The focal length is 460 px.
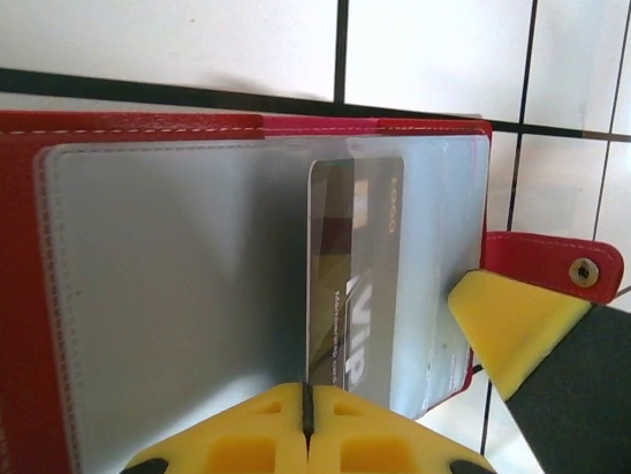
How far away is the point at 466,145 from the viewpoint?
0.144m

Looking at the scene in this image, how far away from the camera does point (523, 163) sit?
19.0cm

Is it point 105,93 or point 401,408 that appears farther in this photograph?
point 401,408

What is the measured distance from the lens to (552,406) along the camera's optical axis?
12.2 centimetres

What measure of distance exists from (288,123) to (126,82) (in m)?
0.034

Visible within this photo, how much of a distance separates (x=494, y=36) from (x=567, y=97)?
0.068 m

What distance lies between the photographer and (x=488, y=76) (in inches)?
6.42

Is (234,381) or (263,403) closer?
(263,403)

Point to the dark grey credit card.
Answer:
(356,292)

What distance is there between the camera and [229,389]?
0.101 metres

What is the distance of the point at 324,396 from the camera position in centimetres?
8.4

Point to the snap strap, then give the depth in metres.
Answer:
(552, 265), 0.157 metres

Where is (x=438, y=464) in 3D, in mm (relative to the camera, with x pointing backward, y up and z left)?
(-63, -32, -17)

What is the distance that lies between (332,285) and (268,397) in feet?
0.114

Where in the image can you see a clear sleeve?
[166,309]

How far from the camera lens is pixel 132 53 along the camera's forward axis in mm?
85

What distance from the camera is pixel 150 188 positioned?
0.081 metres

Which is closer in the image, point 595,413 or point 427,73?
point 595,413

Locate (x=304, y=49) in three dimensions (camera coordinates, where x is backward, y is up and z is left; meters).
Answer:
(-0.110, 0.045, 0.003)

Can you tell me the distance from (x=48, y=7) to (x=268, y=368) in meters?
0.084
